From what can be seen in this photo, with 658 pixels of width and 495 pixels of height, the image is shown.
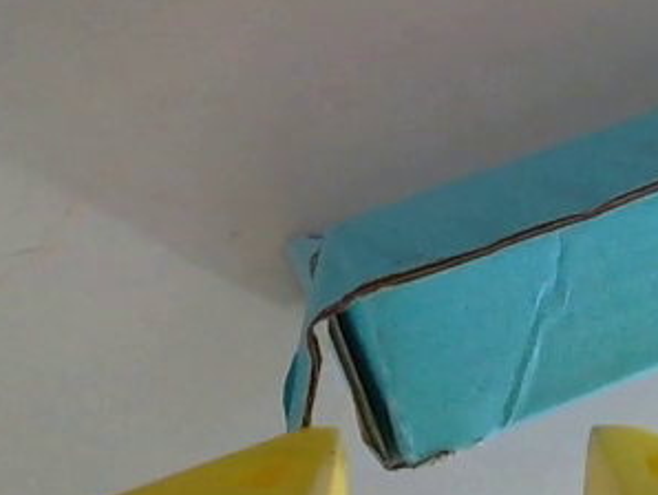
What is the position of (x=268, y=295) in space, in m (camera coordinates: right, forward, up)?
(-0.015, 0.240, -0.012)

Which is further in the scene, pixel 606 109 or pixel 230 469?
pixel 606 109

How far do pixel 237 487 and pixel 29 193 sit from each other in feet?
0.556

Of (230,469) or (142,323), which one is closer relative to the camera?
(230,469)

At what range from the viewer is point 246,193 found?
0.777ft

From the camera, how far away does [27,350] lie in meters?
0.237

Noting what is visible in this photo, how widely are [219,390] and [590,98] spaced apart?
5.13 inches

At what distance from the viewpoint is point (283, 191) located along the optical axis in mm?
238

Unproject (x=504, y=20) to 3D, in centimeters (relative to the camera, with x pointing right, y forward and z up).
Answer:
(4.9, 23.7, 6.4)

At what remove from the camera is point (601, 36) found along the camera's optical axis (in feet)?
0.784

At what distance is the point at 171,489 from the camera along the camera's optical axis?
8.2 centimetres

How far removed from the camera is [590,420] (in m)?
0.250

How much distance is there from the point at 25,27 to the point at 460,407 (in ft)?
0.533

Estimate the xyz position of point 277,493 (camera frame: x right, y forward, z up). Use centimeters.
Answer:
(-0.4, 8.0, -2.1)

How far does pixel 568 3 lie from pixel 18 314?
0.170m

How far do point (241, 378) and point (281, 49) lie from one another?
3.48 inches

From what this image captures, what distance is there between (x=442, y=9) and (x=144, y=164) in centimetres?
9.0

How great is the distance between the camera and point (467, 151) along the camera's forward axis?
9.43 inches

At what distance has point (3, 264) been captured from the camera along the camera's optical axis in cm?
23.5

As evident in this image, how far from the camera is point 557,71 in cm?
23.9

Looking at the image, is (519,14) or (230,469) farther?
(519,14)
